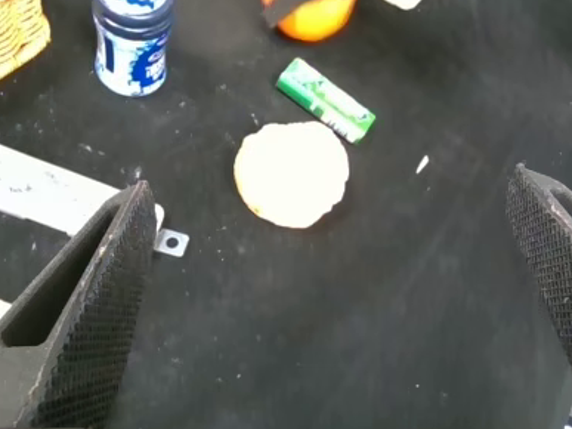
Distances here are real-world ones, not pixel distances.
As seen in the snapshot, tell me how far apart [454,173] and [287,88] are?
0.163m

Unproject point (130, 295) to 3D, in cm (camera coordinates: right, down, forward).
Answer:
(-3.4, 1.8, 10.5)

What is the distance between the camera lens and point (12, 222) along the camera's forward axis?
0.941ft

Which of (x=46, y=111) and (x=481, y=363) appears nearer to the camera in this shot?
(x=46, y=111)

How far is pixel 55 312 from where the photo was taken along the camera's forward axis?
8.7 cm

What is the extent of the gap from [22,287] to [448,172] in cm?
33.2

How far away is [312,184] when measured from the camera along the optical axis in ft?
1.071

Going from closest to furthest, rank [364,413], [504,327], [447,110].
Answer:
[364,413]
[504,327]
[447,110]

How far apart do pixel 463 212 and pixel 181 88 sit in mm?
250

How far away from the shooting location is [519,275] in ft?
1.295

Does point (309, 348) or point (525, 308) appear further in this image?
point (525, 308)

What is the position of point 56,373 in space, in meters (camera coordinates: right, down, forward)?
(-0.035, 0.024, 0.074)

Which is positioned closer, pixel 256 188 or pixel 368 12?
pixel 256 188

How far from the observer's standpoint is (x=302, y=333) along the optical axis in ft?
1.042

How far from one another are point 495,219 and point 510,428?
16.5cm

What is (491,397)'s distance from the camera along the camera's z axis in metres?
0.344

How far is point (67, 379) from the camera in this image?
77 mm

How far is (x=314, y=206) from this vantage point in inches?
13.02

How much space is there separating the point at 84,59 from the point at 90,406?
0.318 metres

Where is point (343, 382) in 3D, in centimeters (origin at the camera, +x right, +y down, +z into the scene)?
(3.8, 10.9, 31.3)

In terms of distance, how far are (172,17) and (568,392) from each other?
39.8 cm

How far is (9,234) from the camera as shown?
28.4 cm

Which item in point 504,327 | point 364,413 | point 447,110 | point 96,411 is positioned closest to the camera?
point 96,411
